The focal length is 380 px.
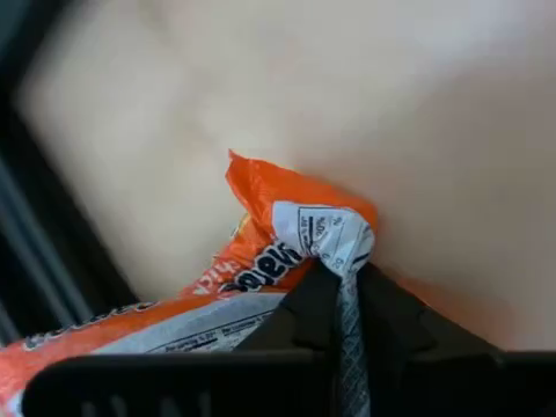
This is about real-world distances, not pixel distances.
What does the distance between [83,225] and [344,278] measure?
141 mm

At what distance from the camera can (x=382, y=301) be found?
0.075 metres

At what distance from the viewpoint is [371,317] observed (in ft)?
0.245

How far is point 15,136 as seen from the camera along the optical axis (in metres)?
0.188

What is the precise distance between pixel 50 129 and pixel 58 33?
1.68 inches

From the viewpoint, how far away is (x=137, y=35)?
0.153 m

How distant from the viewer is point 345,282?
0.088m

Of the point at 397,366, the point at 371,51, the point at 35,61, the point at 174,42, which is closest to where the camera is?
the point at 397,366

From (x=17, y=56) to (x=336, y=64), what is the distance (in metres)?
0.149

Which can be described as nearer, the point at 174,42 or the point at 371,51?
the point at 371,51

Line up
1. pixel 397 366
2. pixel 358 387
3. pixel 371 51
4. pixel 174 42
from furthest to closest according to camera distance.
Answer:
pixel 174 42 → pixel 371 51 → pixel 358 387 → pixel 397 366

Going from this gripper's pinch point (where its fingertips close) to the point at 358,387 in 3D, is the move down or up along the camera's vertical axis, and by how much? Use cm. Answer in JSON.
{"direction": "down", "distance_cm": 2.3}

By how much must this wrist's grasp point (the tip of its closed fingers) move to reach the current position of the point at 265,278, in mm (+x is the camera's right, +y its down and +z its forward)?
(-22, 0, 1)

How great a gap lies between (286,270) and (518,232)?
64 mm

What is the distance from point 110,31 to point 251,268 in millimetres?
118

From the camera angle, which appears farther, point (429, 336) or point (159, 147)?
point (159, 147)

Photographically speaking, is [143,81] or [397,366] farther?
[143,81]

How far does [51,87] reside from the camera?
0.178m

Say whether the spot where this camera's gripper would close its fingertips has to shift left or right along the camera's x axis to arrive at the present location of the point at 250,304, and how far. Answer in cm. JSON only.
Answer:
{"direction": "left", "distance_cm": 2.6}

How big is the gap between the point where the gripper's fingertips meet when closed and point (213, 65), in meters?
0.088

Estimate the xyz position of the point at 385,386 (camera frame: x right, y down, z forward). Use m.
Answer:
(0.020, 0.033, 0.067)

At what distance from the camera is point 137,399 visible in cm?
3.7

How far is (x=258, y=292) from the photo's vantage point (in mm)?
106

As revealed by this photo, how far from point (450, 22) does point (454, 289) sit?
0.075 m

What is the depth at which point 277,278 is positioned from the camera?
0.108 m

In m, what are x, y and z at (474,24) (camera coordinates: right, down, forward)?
(0.052, -0.048, 0.095)

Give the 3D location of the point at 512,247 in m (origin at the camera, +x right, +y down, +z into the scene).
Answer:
(0.064, 0.011, 0.098)
